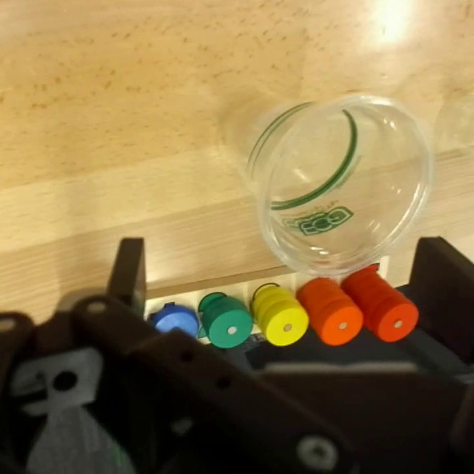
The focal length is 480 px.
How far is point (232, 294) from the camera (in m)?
0.377
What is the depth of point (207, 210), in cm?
35.0
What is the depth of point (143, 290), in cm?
14.2
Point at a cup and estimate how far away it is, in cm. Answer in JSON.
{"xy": [334, 157], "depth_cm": 36.0}
